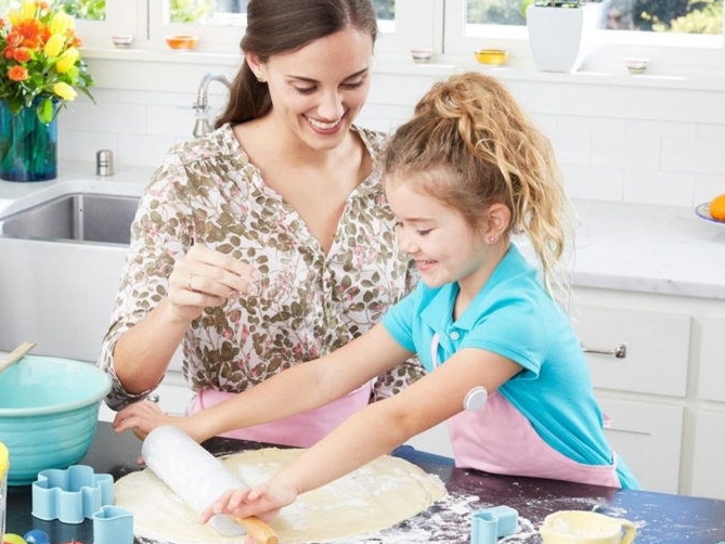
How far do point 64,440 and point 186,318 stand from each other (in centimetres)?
29

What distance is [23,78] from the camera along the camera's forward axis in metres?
3.46

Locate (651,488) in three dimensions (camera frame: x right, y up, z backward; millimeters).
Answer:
(632, -472, -2933)

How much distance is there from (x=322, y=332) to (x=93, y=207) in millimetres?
1514

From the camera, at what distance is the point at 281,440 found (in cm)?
222

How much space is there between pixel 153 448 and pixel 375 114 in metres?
1.95

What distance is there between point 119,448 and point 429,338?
0.48m

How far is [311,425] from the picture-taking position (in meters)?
2.22

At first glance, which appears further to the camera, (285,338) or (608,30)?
(608,30)

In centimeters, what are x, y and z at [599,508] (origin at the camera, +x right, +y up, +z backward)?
(30, -30, -171)

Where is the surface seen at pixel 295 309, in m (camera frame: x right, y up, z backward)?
(-0.11, -0.06, -2.28)

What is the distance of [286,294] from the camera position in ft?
7.47

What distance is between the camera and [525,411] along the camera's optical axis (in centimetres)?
191

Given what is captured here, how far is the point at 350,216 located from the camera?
2336mm

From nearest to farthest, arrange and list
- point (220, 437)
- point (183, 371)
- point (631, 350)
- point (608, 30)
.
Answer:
point (220, 437) < point (183, 371) < point (631, 350) < point (608, 30)

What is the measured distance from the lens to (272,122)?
2.35 metres

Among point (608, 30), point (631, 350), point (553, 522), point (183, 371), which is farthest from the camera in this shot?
point (608, 30)

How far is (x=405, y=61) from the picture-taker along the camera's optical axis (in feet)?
11.9

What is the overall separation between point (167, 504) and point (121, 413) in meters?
0.27

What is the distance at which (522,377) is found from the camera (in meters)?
1.89

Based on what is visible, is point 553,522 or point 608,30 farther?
point 608,30

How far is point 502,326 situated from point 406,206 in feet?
0.70

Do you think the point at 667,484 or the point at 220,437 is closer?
the point at 220,437
